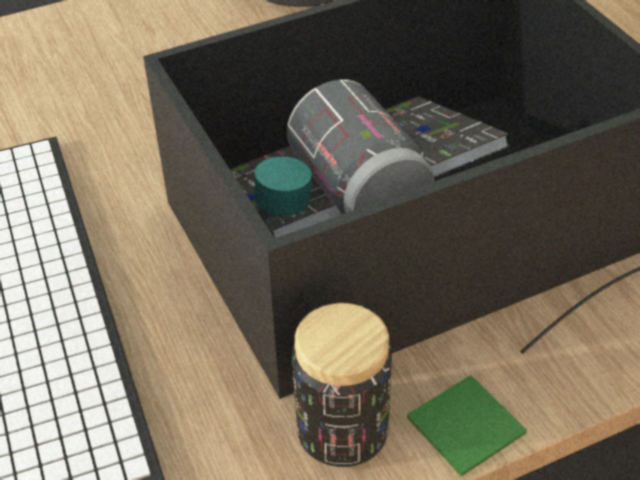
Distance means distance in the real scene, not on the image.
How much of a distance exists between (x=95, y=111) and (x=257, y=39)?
269 millimetres

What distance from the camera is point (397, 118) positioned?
96.2 cm

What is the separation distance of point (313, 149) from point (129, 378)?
0.773 ft

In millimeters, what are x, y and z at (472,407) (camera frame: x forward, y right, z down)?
(822, 120, 132)

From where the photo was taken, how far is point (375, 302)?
81.2 cm

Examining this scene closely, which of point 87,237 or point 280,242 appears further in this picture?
point 87,237

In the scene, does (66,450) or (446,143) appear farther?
(446,143)

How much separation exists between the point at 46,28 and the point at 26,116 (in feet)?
0.542

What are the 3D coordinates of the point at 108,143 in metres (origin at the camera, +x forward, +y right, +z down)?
(1.070, -0.217, -0.099)

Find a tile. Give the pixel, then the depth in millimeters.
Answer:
[466,425], 810 millimeters

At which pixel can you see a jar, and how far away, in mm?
(342, 384), 718 mm

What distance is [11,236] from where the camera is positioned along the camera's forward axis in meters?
0.957

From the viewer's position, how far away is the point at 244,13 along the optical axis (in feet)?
4.051

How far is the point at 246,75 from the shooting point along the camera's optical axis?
3.070ft

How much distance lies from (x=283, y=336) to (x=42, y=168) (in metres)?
0.364

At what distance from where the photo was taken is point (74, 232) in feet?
3.131

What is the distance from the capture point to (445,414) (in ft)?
2.683

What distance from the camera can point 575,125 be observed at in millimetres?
994

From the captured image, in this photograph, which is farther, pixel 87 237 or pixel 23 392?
pixel 87 237
